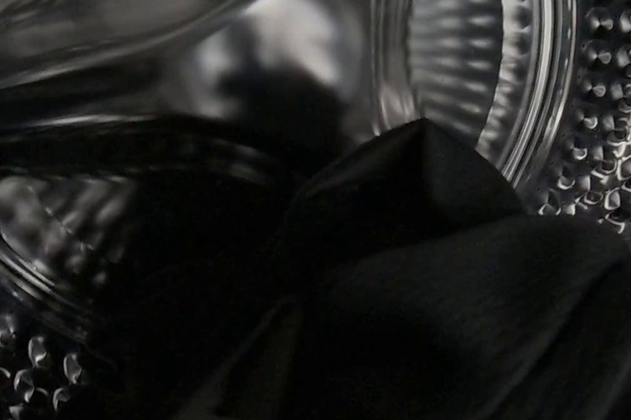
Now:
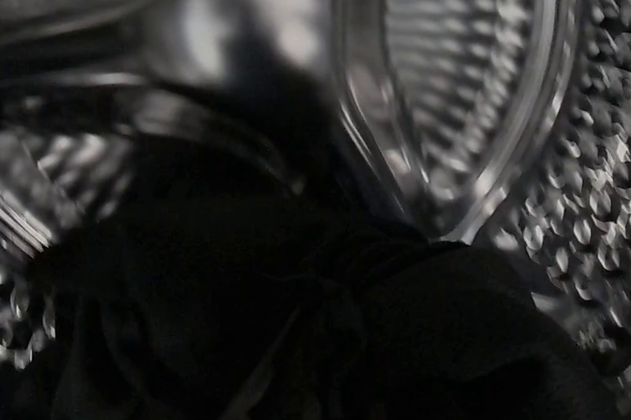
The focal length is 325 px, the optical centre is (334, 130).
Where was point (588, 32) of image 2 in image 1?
[585, 43]
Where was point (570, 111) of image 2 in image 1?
[573, 117]
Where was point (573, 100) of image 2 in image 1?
[575, 107]
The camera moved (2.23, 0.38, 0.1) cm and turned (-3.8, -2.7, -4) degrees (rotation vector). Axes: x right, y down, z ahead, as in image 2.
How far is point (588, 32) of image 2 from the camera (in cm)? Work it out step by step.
In image 1: (585, 43)
Lens distortion: too large to triangulate
Estimated depth: about 21.5 cm
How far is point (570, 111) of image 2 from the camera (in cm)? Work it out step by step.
In image 1: (573, 117)
Lens distortion: too large to triangulate
Estimated depth: about 23.6 cm
